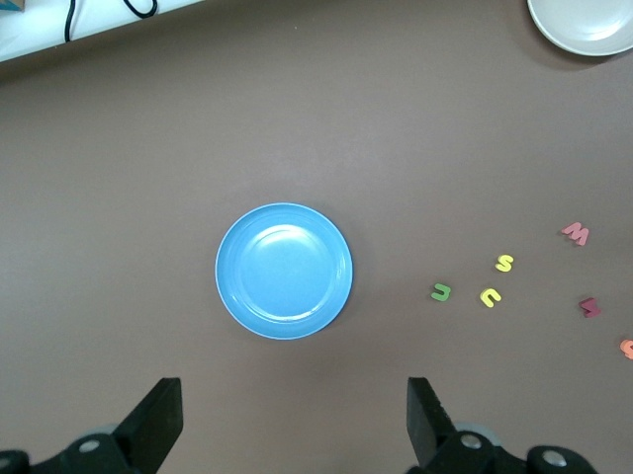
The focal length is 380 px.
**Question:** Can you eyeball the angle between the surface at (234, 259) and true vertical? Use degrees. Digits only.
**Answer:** 67

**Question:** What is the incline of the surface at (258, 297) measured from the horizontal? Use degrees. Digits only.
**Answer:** 4

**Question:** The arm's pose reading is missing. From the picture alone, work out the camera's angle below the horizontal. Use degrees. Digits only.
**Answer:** 86

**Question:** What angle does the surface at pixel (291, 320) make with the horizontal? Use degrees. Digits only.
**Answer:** 24

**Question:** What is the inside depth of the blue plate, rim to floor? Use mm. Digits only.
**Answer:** 18

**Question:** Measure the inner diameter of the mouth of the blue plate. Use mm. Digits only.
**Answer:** 186

